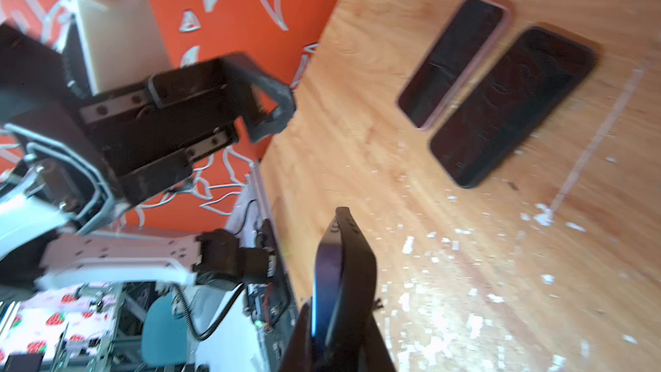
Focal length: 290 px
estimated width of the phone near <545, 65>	2.8 inches
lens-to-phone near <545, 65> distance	10.1 inches
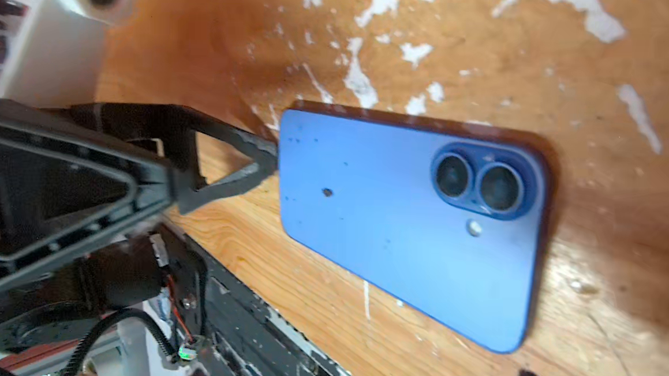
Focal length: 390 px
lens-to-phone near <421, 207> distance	6.1 inches
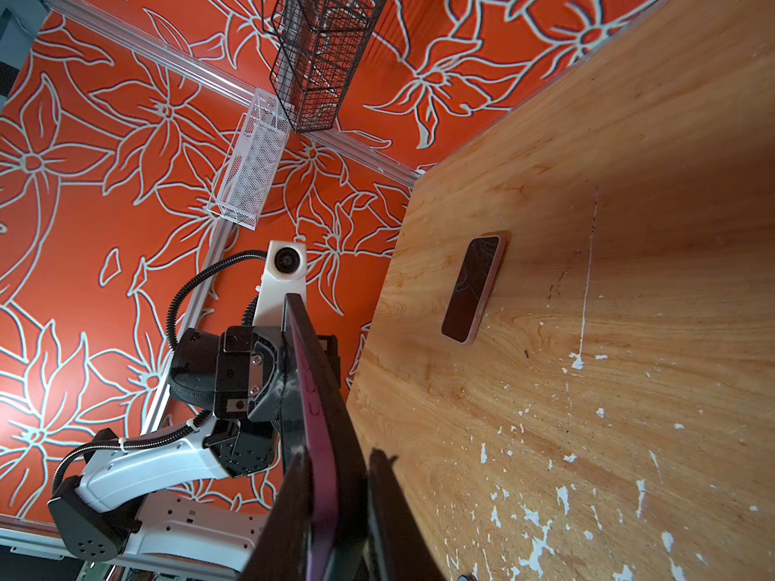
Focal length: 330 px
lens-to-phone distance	18.2 inches
